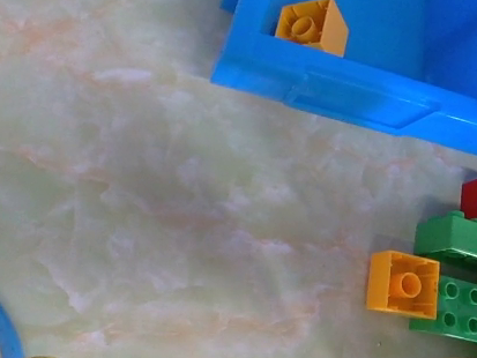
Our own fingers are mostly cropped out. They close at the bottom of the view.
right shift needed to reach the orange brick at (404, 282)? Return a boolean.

True

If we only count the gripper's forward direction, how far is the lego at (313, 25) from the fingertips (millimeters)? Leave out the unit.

201

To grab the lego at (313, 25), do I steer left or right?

right

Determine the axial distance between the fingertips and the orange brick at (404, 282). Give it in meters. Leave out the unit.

0.130

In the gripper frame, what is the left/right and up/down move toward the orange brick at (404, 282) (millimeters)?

right by 85; down by 82

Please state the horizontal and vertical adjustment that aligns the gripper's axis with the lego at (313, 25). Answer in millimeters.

right by 34; up by 40

